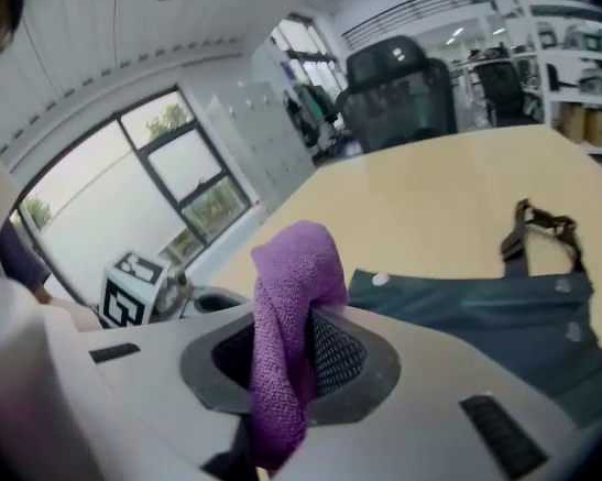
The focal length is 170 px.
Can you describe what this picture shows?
A gripper holds a purple cloth over a light-coloured table where a dark fabric item with a strap lies, with a black office chair, large windows and shelves in the background.
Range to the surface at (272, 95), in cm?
183.8 cm
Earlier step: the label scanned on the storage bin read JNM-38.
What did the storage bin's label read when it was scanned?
JNM-38
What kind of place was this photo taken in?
An office or workshop room
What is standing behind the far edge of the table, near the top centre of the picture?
It is a black office chair with a mesh back and a headrest.
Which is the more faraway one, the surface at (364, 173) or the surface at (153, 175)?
the surface at (153, 175)
